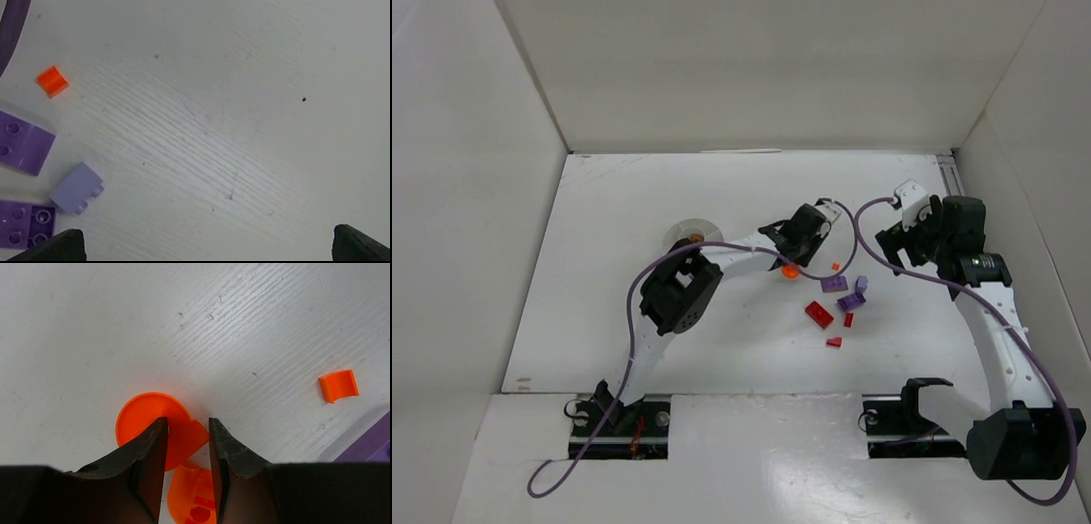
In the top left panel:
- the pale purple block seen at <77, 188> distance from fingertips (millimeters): 164
